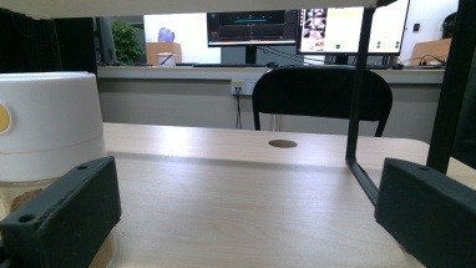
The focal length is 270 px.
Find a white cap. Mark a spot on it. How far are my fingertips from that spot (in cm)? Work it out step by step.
Where the fingertips would meet: pixel (243, 164), depth ~ 11.2 cm
White cap: pixel (33, 110), depth ~ 12.1 cm
Ahead = object depth - fingertip depth = 12.1 - 11.2 = 0.9 cm
Right of the fingertips ~ -9.4 cm
Down from the fingertips ~ -2.4 cm
Total distance = sqrt(ahead**2 + right**2 + down**2) = sqrt(0.9**2 + (-9.4)**2 + (-2.4)**2) = 9.7 cm
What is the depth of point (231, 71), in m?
1.52
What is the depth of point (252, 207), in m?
0.27
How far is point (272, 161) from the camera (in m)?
0.39
